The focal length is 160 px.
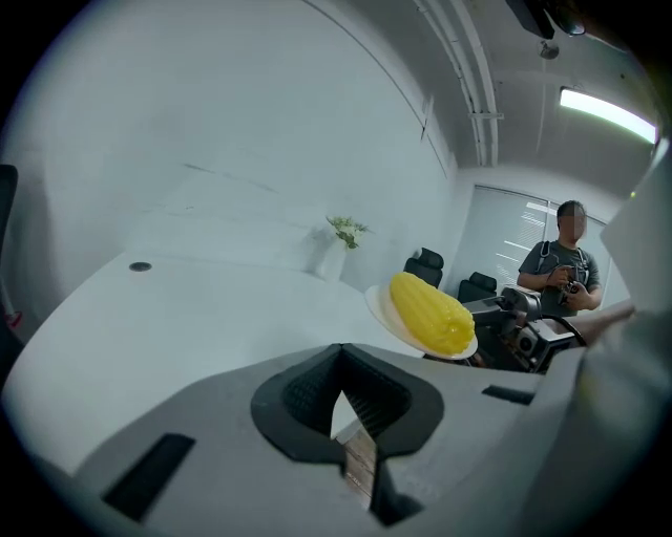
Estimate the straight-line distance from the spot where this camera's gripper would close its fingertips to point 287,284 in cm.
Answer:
48.1

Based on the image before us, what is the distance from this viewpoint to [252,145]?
0.461 metres

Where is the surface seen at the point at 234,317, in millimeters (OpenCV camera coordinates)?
(-219, 105, 292)

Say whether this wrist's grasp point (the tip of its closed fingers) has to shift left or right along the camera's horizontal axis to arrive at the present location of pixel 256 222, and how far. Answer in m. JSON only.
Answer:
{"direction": "left", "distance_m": 0.329}

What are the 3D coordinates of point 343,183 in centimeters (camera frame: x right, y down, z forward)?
(2.9, -44.4, 77.3)

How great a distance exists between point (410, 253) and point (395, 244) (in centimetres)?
33.6

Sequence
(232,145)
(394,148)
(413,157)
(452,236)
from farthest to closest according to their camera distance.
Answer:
(452,236), (413,157), (394,148), (232,145)

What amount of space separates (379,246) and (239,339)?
1055 mm

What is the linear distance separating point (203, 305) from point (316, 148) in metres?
0.740

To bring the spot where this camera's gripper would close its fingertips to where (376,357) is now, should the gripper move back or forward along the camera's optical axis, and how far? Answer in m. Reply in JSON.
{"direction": "back", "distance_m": 0.024}

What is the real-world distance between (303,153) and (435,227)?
71.35 inches

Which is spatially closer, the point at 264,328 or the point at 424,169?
the point at 264,328

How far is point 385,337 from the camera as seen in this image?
0.407 meters

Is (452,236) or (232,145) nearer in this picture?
(232,145)

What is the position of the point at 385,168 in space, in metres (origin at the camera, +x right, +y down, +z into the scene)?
(0.318, -0.668, 0.940)

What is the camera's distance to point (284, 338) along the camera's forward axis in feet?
0.955

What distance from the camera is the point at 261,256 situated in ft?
2.046

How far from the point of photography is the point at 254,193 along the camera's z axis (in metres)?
0.532

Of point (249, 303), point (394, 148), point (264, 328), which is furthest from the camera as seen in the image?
point (394, 148)

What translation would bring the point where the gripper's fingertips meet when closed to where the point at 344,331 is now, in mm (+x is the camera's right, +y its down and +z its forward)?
(9, 109, 272)

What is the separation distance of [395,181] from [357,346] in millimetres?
1230

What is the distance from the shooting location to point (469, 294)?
1.727 m

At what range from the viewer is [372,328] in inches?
17.14

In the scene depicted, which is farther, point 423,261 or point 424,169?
point 423,261

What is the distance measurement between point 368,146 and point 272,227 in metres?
0.726

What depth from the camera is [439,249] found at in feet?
6.950

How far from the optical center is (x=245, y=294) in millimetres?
392
